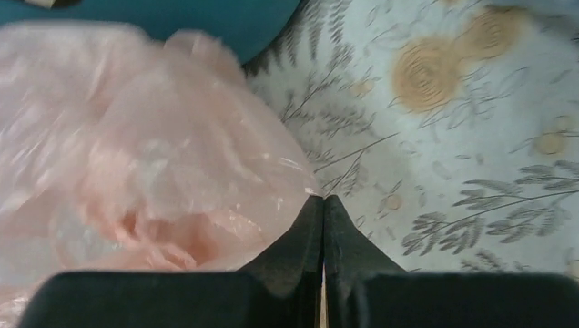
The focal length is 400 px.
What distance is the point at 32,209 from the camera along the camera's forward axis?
0.205 metres

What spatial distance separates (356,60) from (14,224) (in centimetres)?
21.0

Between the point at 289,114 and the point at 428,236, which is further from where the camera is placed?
the point at 289,114

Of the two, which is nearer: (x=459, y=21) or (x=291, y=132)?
(x=459, y=21)

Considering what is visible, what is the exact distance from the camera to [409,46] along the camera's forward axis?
232mm

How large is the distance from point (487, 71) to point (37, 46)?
0.762 ft

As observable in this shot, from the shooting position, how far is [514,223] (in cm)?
18.7

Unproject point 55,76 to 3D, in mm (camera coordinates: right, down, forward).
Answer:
(-117, -44, 208)

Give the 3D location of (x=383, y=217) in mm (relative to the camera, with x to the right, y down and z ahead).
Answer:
(57, 32, 234)

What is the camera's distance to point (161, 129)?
0.189 m

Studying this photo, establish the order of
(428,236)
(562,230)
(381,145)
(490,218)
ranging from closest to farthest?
(562,230) < (490,218) < (428,236) < (381,145)

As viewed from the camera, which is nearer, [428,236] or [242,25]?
[428,236]

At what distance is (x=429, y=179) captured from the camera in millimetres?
218

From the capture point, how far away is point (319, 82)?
0.898 feet

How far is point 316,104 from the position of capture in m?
0.274

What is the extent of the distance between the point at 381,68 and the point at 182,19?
121 mm

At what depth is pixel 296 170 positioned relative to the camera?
7.10 inches

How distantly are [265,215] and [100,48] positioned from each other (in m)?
0.119

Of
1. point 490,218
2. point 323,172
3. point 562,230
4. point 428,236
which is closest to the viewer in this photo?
point 562,230

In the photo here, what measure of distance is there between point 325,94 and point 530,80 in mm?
128

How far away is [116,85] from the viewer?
7.91 inches

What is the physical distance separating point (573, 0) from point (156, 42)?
0.198 m

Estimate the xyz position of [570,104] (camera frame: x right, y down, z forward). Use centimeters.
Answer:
(13.5, -2.9, 17.5)
